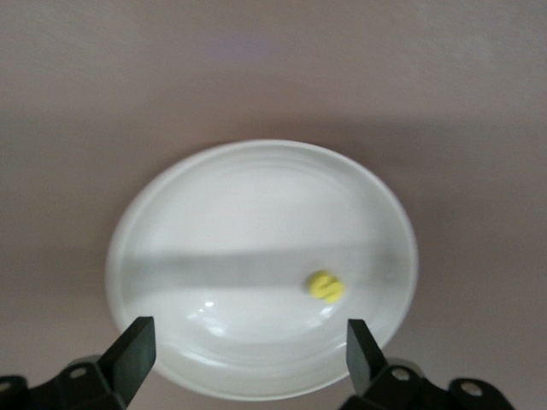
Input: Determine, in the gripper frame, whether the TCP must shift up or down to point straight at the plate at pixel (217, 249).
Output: Up.
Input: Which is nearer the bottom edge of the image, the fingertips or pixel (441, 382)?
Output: Pixel (441, 382).
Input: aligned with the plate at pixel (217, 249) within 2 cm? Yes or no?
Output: No.
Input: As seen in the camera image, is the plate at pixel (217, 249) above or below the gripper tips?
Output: Above.
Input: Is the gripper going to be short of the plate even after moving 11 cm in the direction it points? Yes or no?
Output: No.
